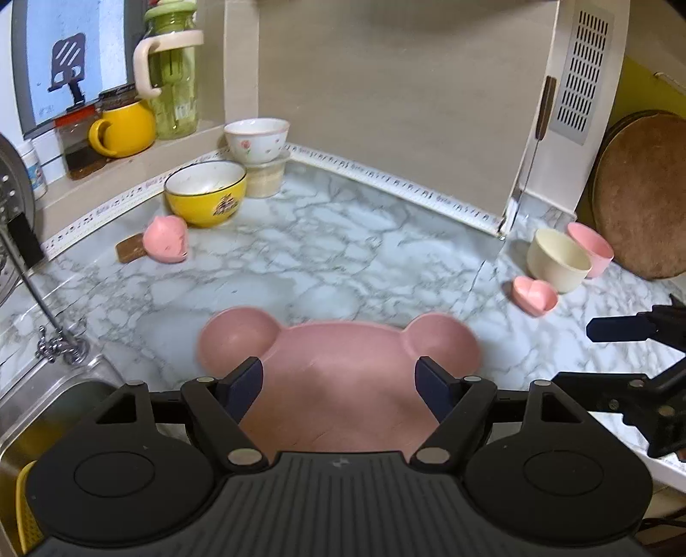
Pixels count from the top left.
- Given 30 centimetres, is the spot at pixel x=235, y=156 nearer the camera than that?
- no
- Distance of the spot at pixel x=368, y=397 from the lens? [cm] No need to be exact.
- 26 centimetres
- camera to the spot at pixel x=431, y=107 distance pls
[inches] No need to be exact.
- 15 inches
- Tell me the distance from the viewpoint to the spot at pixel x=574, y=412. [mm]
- 68 millimetres
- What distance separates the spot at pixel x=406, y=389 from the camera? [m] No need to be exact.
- 0.27 metres
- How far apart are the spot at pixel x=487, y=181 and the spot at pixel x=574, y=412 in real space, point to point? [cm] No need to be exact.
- 41 centimetres
